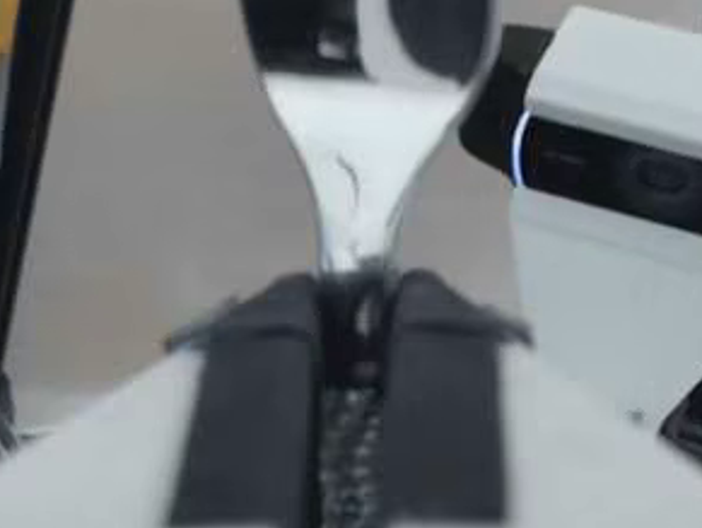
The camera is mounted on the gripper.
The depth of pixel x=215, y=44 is 75.3 cm.
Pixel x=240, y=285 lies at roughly 81.6 cm from the camera.
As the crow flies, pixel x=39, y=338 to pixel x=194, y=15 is 19.6 cm.
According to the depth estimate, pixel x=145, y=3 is 74.0 cm from the camera.
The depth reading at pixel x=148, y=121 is 76.7 cm.
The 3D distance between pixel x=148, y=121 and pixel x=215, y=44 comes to 5.2 cm.
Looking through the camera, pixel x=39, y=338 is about 81.6 cm away.
